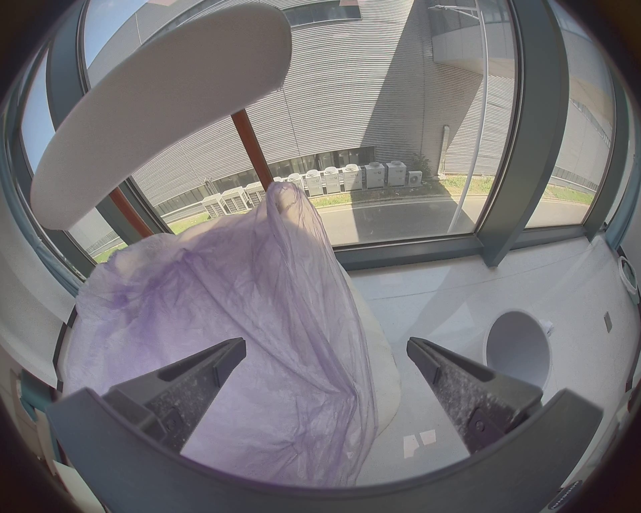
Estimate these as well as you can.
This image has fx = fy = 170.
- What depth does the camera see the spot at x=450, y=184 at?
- 19.6in.
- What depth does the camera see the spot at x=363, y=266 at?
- 27.2in.
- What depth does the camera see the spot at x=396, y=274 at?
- 26.1in.
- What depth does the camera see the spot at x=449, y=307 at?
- 20.8in.
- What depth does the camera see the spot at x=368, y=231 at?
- 26.3in.
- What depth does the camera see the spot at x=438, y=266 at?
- 25.4in.
